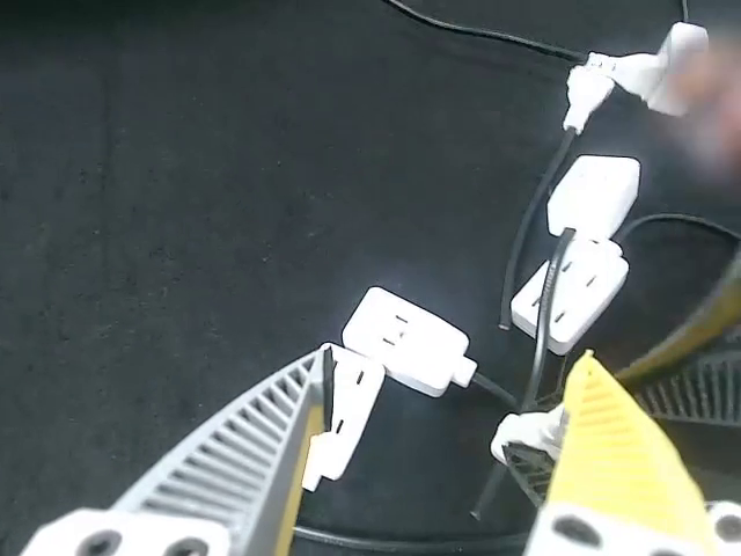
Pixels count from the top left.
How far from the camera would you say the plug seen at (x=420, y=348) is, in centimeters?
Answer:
22.0 centimeters.
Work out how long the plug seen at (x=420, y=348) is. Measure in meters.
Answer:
It comes to about 0.057 meters.
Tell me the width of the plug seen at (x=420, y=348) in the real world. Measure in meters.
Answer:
Close to 0.032 meters.
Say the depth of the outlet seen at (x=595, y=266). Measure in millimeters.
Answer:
It's about 233 millimeters away.
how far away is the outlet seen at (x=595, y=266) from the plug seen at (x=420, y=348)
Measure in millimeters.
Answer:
That's roughly 87 millimeters.
